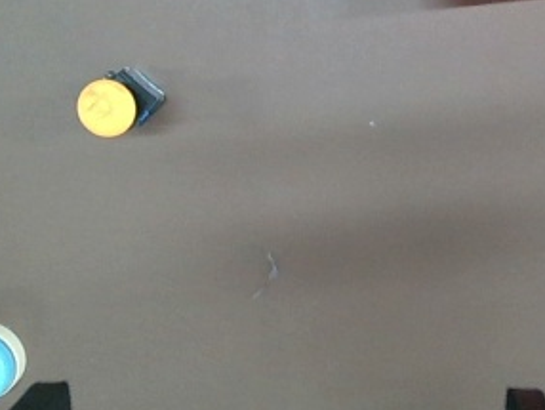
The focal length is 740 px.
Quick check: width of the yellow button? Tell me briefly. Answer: Around 0.039 m, I'd say.
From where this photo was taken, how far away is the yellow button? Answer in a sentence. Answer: The yellow button sits about 0.489 m away.
